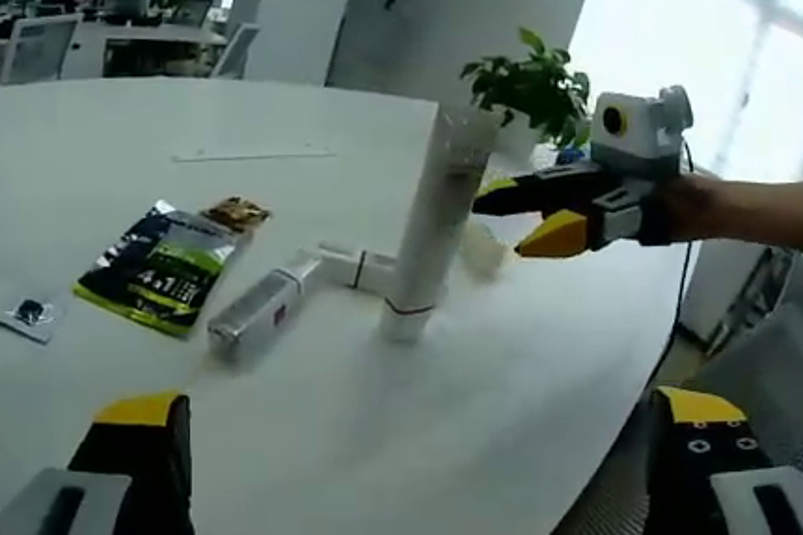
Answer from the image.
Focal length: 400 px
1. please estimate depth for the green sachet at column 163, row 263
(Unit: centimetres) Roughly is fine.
28 cm
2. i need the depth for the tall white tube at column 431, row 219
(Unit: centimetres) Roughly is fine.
26 cm
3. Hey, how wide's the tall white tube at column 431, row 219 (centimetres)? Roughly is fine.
4 cm
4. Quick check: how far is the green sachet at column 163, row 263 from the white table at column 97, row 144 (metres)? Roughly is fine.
0.34 m
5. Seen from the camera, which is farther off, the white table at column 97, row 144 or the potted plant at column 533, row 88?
The potted plant
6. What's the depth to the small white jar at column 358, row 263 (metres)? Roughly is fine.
0.34 m
